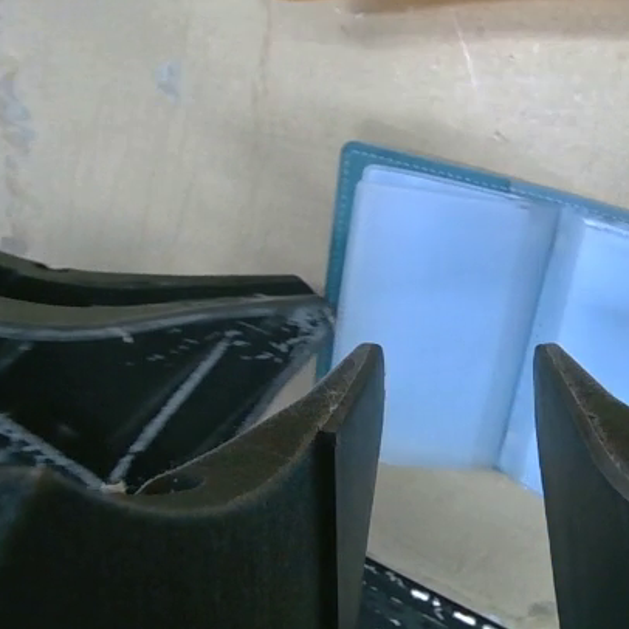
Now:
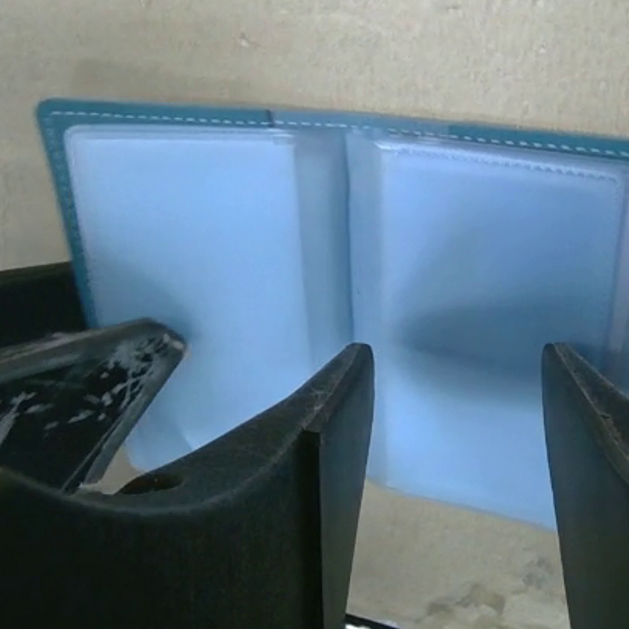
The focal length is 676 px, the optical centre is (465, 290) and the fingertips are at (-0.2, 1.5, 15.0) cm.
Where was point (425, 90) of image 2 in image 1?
[627, 191]
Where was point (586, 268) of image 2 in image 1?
out of view
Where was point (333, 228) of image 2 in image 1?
[533, 279]
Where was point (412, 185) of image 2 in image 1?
[602, 254]
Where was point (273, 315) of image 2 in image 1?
[477, 335]
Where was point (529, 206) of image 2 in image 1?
out of view
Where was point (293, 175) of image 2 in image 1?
[521, 234]
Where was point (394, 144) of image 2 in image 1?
[596, 222]
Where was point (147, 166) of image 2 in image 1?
[413, 211]
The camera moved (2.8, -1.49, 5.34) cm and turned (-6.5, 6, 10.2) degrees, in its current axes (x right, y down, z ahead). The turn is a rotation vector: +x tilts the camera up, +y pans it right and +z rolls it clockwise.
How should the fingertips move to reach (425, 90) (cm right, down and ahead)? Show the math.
Match in image 1: (627, 191)
Lens distortion: small
With the camera's turn undone = (627, 191) rotated by (6.5, -6, -10.2) degrees = (530, 93)
Disparity in x = 530 - 425 = 105 px
Pixels from centre = 530 - 465 = 65 px
Depth = (focal length * move right - pixels from centre * move ahead) / disparity = (676 * 2.8 - 65 * 5.34) / 105 = (1892.8 - 347.1) / 105 = 1545.7 / 105 = 14.7 cm
Right of the camera = (x - centre x) * depth / focal length = (425 - 465) * 14.7 / 676 = -0.9 cm
Down from the camera = (y - centre y) * depth / focal length = (90 - 290) * 14.7 / 676 = -4.3 cm
From the fingertips = (right, down, depth) - fingertips = (-0.9, -4.3, 14.7) - (-0.2, 1.5, 15.0) = (-0.7, -5.8, -0.3) cm
Would closing now pinch that exact spot? no
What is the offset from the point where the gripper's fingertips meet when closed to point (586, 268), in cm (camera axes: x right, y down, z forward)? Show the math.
Match in image 1: out of view, so can't triangulate
Estimated depth: about 14.3 cm
Right of the camera = (x - centre x) * depth / focal length = (586 - 465) * 14.3 / 676 = 2.6 cm
Down from the camera = (y - centre y) * depth / focal length = (268 - 290) * 14.3 / 676 = -0.5 cm
From the fingertips = (right, down, depth) - fingertips = (2.6, -0.5, 14.3) - (-0.2, 1.5, 15.0) = (2.8, -2.0, -0.7) cm
Would closing now pinch that exact spot? maybe
